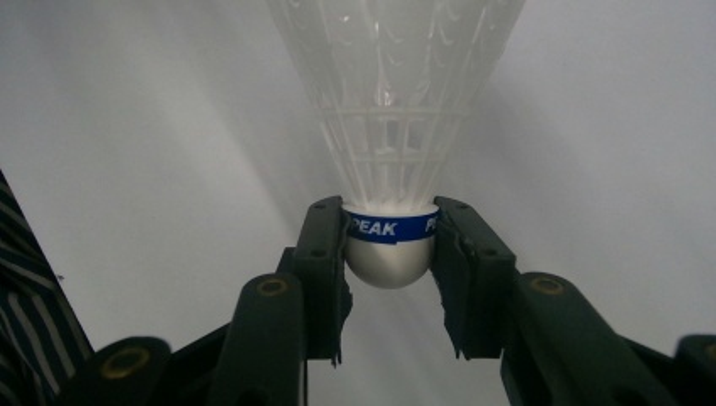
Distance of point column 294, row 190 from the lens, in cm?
15.3 cm
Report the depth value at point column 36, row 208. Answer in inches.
6.2 in
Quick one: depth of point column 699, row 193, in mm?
146 mm
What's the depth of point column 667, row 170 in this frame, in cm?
14.7 cm
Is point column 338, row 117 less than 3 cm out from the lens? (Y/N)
N
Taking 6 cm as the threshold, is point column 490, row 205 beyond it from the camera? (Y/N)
Y
